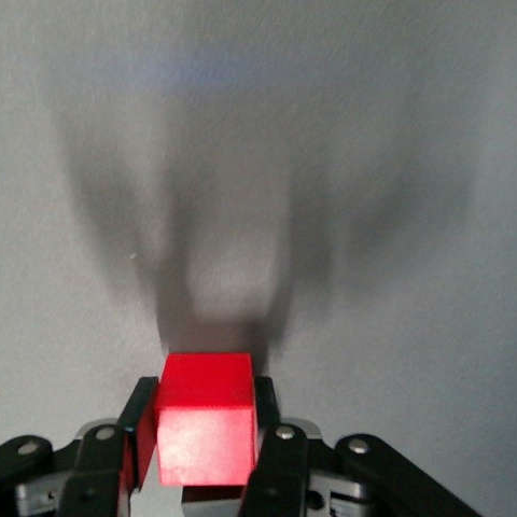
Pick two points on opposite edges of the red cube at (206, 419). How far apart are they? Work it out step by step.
Actual span ≈ 4.6 cm
Edge pixels: (206, 353), (206, 485)
Span in pixels = 485 − 353 = 132 px
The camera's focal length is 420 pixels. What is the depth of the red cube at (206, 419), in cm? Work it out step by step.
Depth = focal length × actual span ÷ span in pixels = 420 × 4.6 ÷ 132 = 14.6 cm
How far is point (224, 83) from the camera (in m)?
0.130
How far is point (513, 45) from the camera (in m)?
0.125
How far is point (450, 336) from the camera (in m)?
0.165
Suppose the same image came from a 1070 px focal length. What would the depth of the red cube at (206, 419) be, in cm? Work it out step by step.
Depth = focal length × actual span ÷ span in pixels = 1070 × 4.6 ÷ 132 = 37.3 cm
